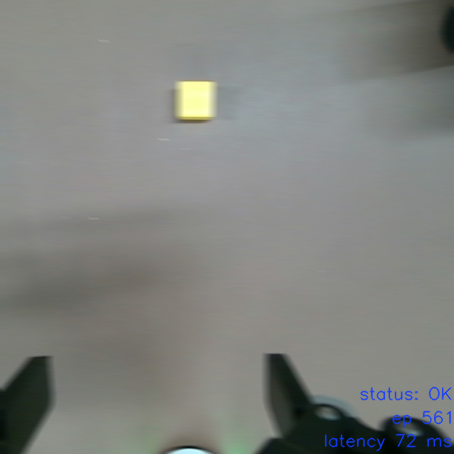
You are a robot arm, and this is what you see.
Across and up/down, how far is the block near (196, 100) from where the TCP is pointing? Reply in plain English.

Lining the jaws up with the block near (196, 100) requires a translation of 0.033 m right and 0.200 m up.

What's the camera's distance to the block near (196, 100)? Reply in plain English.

The distance from the camera to the block near (196, 100) comes out to 0.525 m.

